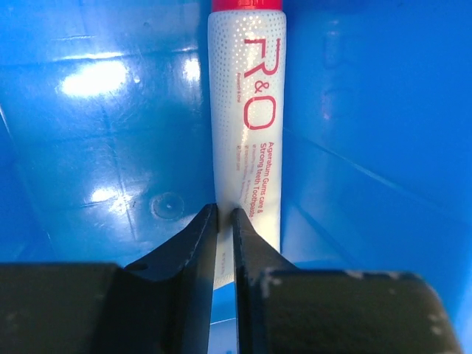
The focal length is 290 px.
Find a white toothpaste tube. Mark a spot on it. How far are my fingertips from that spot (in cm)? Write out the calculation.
Where the fingertips would meet: pixel (224, 213), depth ≈ 14.9 cm
White toothpaste tube: pixel (246, 29), depth ≈ 10.4 cm
Ahead = object depth - fingertip depth = 10.4 - 14.9 = -4.5 cm
Right of the fingertips ≈ 0.9 cm
Down from the fingertips ≈ -7.1 cm
Distance = √(ahead² + right² + down²) = √((-4.5)² + 0.9² + (-7.1)²) = 8.5 cm
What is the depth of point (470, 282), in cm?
6.6
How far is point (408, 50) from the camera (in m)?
0.069
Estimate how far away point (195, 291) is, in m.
0.084
